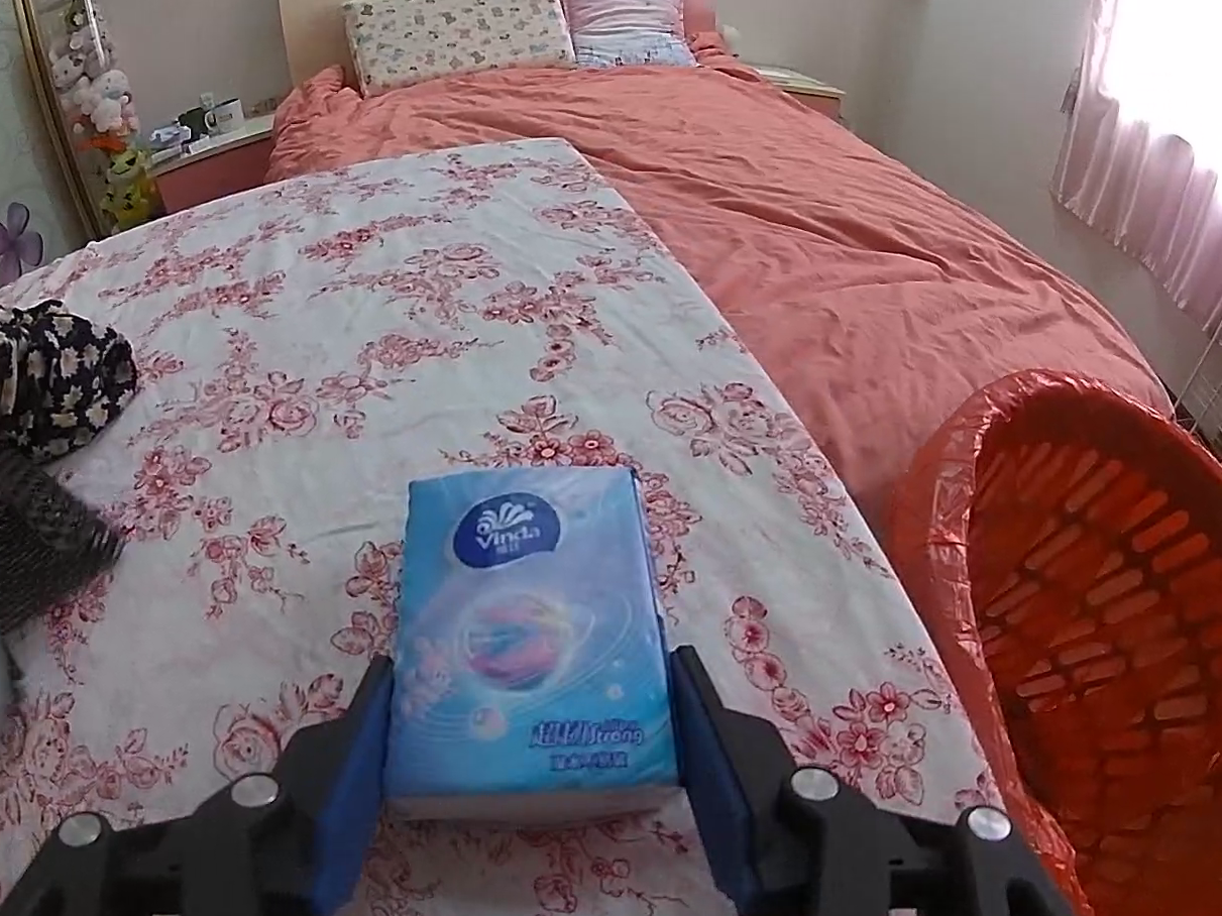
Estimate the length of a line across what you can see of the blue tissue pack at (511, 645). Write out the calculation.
Actual size: about 4.9 cm
Opposite edges: (395, 645), (665, 645)
Size in pixels = 665 - 395 = 270 px
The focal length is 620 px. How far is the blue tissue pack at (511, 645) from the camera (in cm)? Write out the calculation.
Distance = focal length * actual size / size in pixels = 620 * 4.9 / 270 = 11.3 cm
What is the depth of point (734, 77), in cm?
150.3
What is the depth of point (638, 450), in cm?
16.7
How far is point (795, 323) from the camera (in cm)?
61.1
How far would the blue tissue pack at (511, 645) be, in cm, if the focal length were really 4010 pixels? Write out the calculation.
Distance = focal length * actual size / size in pixels = 4010 * 4.9 / 270 = 72.8 cm
